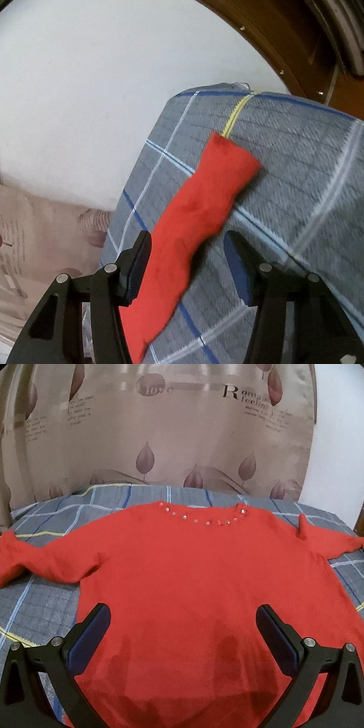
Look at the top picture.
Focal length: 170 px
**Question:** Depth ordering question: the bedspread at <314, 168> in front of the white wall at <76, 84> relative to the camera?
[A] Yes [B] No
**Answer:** [A] Yes

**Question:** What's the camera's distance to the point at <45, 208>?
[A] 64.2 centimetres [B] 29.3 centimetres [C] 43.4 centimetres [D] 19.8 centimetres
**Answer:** [B] 29.3 centimetres

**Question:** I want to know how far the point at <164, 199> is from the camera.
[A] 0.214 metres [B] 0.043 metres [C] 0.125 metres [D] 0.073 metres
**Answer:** [A] 0.214 metres

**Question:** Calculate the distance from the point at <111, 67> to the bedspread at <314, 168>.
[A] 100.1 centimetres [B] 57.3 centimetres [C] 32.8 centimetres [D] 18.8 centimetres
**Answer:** [C] 32.8 centimetres

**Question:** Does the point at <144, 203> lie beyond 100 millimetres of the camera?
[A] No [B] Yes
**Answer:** [B] Yes

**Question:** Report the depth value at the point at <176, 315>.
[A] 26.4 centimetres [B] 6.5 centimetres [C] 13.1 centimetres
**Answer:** [C] 13.1 centimetres

